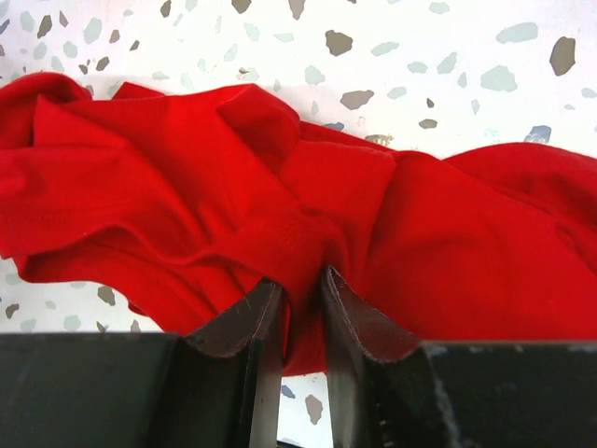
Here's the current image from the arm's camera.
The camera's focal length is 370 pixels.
The surface at (297, 327) and the surface at (125, 234) sit about 13.0 centimeters from each other.
Comparing how far the surface at (507, 220) and the surface at (198, 36) are from the camera, the nearer is the surface at (507, 220).
From the lens, the surface at (125, 234) is about 20.9 centimeters away.
The surface at (42, 322) lies at roughly 32.0 centimeters from the camera.
The surface at (513, 287) has a depth from the camera of 17.6 centimeters.
The surface at (569, 321) appears at a camera distance of 16.8 centimeters.
